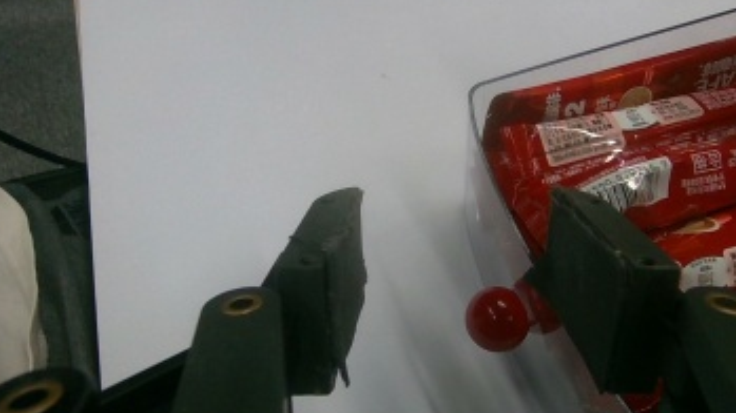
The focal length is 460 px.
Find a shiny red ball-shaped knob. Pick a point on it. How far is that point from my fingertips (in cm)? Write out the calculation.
Where the fingertips would meet: at (448, 218), depth ≈ 11.2 cm
Shiny red ball-shaped knob: at (498, 323), depth ≈ 11.9 cm
Forward = object depth - fingertip depth = 11.9 - 11.2 = 0.7 cm
Right of the fingertips ≈ 1.4 cm
Down from the fingertips ≈ 2.8 cm
Total distance = √(forward² + right² + down²) = √(0.7² + 1.4² + 2.8²) = 3.2 cm
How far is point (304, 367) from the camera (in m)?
0.074
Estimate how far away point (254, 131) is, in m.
0.196
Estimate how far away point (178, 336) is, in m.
0.142
